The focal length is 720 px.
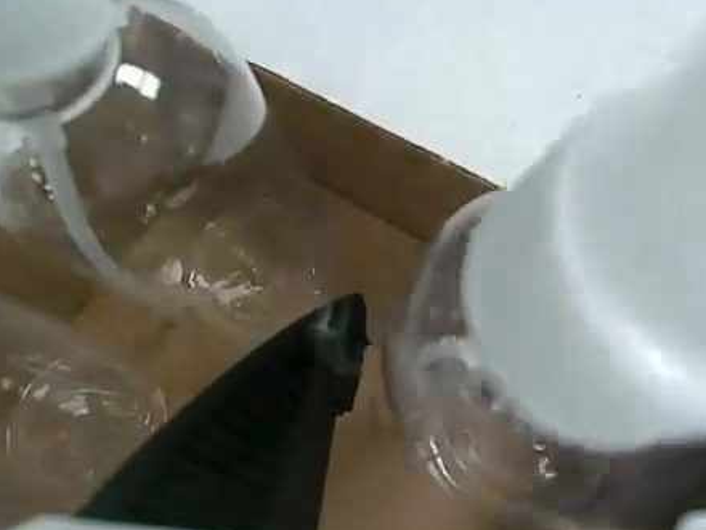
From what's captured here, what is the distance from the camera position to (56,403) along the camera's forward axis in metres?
0.183

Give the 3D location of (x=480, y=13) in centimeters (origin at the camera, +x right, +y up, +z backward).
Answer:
(3.5, 6.8, -19.1)

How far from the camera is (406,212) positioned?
0.173m

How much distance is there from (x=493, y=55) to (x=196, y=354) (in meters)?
0.108

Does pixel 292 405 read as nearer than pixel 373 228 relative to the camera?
Yes

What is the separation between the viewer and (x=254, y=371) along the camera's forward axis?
0.360 ft

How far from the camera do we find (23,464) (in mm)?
179

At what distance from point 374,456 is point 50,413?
0.078 m

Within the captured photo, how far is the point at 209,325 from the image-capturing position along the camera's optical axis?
0.603 ft

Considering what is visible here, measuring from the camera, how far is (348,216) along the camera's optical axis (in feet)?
0.608

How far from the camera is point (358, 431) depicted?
0.572ft

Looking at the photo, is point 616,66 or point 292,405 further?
point 616,66

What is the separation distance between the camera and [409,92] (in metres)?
0.189

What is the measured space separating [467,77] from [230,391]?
0.380 feet

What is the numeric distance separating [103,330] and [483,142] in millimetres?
106

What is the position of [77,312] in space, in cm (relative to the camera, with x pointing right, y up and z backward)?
(-6.9, -1.2, -19.1)

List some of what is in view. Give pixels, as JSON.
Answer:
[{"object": "capped bottle", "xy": [661, 257]}]
